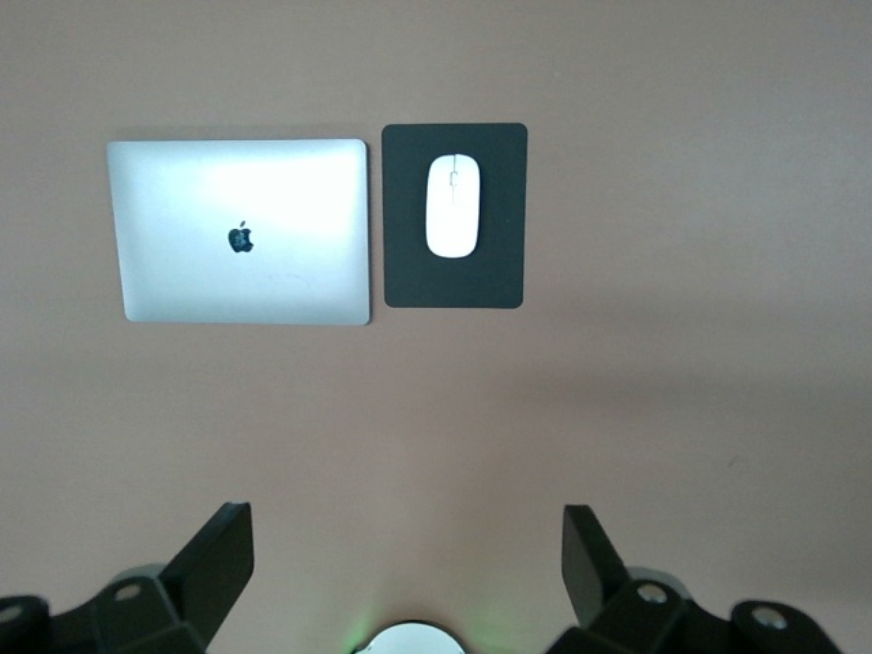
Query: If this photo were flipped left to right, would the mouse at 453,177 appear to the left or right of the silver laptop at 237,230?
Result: Left
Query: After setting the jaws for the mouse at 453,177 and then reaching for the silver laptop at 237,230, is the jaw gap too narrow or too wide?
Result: Too narrow
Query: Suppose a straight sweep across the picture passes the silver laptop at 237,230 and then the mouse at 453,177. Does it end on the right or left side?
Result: Right
